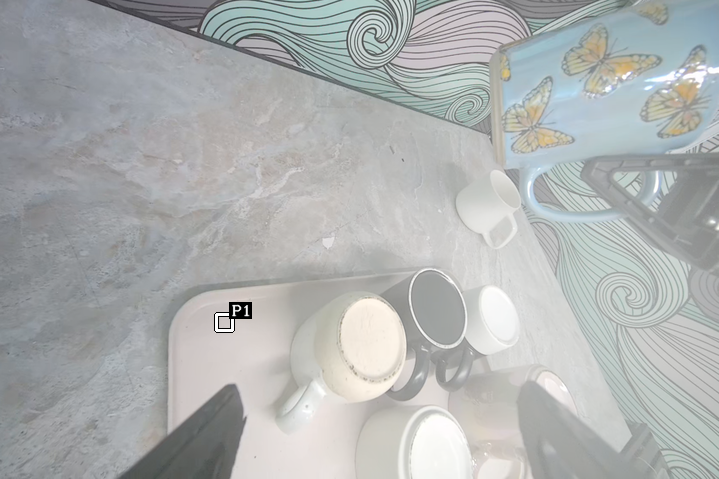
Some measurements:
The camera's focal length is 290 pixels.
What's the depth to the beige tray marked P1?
275 millimeters.

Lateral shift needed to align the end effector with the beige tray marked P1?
Left by 146 millimeters.

